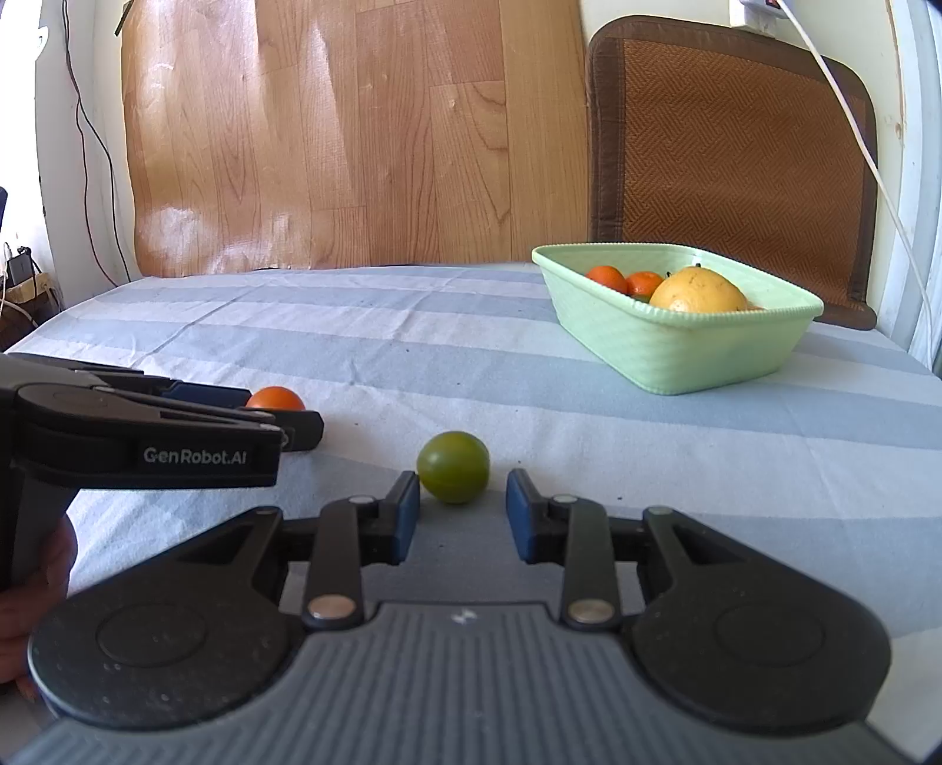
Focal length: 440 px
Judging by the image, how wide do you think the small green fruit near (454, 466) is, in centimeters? Around 2.5 centimeters, I'd say.
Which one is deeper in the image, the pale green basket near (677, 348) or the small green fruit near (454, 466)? It's the pale green basket.
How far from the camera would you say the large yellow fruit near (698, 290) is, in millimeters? Roughly 209 millimeters from the viewpoint.
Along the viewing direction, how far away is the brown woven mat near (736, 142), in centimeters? Estimated at 35.5 centimeters.
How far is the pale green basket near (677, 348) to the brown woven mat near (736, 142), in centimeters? 34.4 centimeters
